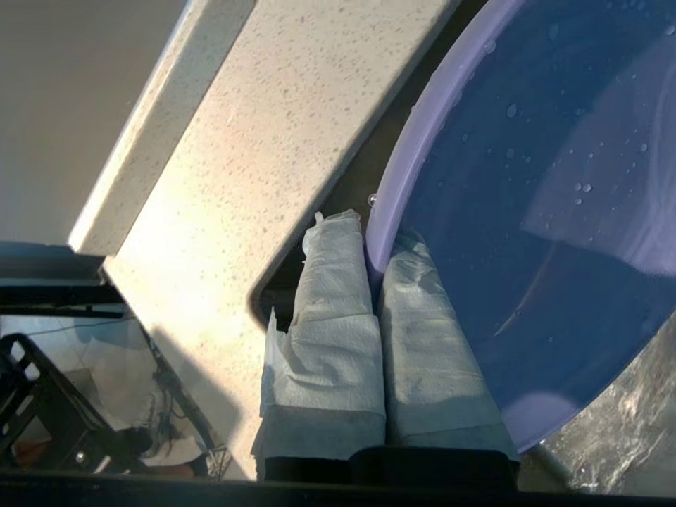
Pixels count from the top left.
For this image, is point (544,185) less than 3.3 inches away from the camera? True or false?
false
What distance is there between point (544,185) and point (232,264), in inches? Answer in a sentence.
Measured point to point, point (544,185) and point (232,264) are 10.6 inches apart.
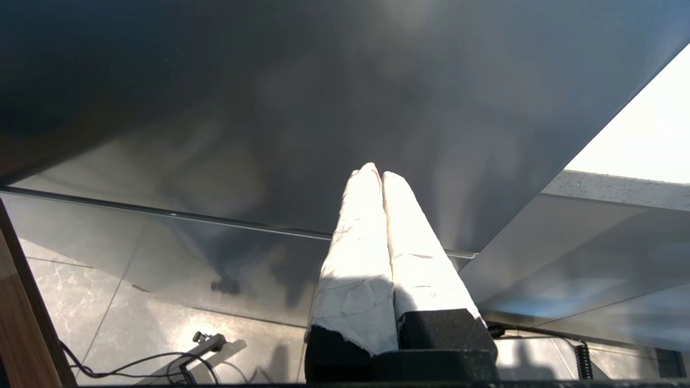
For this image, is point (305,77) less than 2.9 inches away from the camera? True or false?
false
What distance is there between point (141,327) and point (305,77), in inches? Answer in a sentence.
Measured point to point, point (141,327) and point (305,77) are 38.9 inches apart.
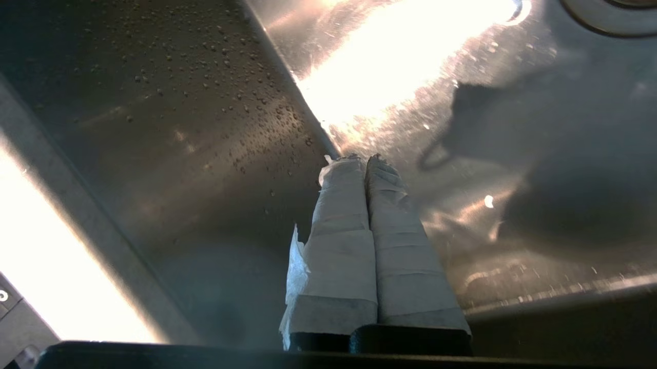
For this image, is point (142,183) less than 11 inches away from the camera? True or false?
true
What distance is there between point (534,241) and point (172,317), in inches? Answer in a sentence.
Measured point to point, point (534,241) and point (172,317) are 11.5 inches apart.
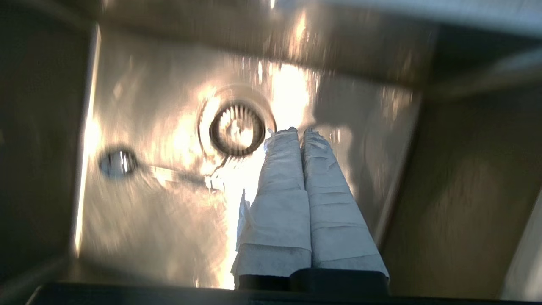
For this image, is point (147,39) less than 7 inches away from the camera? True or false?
false
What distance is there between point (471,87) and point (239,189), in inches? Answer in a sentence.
Measured point to point, point (471,87) and point (239,189) are 12.8 inches apart.
